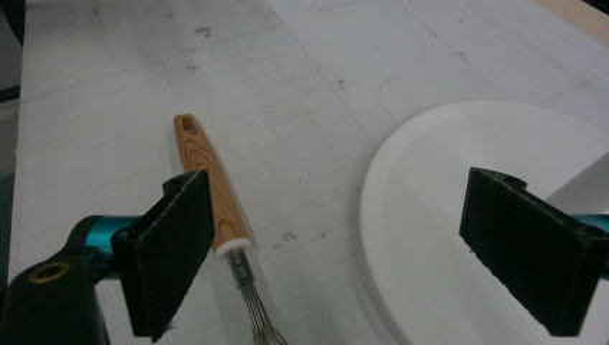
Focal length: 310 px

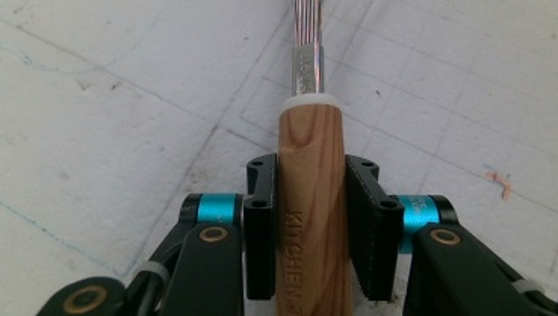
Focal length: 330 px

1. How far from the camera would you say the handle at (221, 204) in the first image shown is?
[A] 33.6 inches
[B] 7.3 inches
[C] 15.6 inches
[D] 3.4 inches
B
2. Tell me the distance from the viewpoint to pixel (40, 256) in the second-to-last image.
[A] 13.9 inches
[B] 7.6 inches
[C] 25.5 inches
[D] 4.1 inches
B
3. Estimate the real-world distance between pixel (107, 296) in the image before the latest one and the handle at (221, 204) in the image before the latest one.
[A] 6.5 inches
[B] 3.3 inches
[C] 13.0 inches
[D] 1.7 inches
B
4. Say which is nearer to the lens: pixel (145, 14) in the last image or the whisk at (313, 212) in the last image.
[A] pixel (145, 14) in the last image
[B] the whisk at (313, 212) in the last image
B
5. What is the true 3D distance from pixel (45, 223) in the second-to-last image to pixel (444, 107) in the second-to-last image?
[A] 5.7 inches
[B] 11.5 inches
B
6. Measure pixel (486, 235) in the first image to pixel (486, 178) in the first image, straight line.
0.6 inches
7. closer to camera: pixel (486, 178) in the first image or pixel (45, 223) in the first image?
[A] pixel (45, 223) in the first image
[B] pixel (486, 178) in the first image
B
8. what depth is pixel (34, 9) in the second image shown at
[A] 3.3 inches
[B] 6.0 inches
B
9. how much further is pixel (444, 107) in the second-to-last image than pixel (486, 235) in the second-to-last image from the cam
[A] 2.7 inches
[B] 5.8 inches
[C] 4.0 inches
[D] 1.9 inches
B
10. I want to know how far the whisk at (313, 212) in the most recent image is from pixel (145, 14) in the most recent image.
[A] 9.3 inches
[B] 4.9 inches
B
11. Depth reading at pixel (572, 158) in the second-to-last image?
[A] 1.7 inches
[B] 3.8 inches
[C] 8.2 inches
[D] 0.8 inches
C
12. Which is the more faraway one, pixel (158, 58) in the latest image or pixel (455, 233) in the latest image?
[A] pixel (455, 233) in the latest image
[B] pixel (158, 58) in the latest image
B
